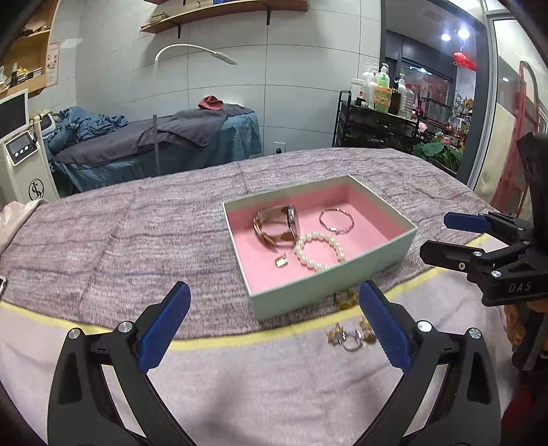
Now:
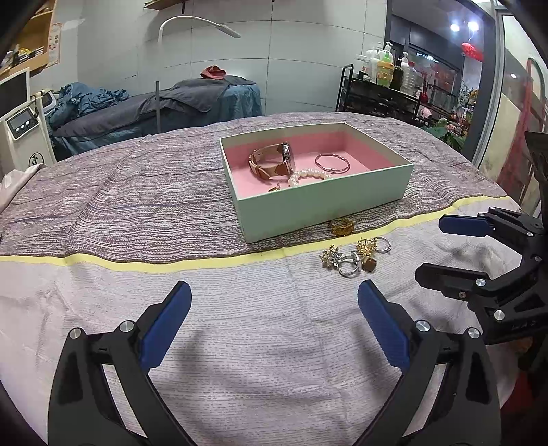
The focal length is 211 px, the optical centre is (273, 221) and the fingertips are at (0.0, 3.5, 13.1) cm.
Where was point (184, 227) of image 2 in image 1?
[196, 302]
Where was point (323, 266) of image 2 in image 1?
[329, 342]
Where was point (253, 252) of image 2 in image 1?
[265, 330]
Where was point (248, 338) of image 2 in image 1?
[267, 411]
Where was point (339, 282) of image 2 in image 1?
[343, 357]
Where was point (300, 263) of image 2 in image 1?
[308, 340]
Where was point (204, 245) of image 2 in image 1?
[218, 323]
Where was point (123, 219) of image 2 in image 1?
[133, 288]
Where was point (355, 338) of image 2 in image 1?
[355, 403]
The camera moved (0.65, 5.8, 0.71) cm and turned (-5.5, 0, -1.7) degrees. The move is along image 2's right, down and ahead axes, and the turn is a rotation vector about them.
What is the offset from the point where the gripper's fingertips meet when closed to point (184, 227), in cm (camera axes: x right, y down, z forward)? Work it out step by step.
Same point in image 1: (196, 302)
Lens distortion: too large to triangulate
Depth: about 20.1 cm
Right of the camera: about -9.0 cm
Down from the camera: about 0.6 cm
From the fingertips = (right, down, depth) - fingertips = (-9.0, 0.6, 20.1) - (0.0, 3.5, 13.1) = (-9.0, -2.9, 7.0) cm
If I closed now, would that point be between the fingertips? no
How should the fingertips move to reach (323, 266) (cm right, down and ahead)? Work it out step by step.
Same point in image 1: (329, 342)
Lens distortion: too large to triangulate
Depth: about 16.7 cm
Right of the camera: about 4.1 cm
Down from the camera: about 3.7 cm
From the fingertips = (right, down, depth) - fingertips = (4.1, 3.7, 16.7) - (0.0, 3.5, 13.1) = (4.1, 0.2, 3.6) cm
If I closed now, would that point be between the fingertips? no
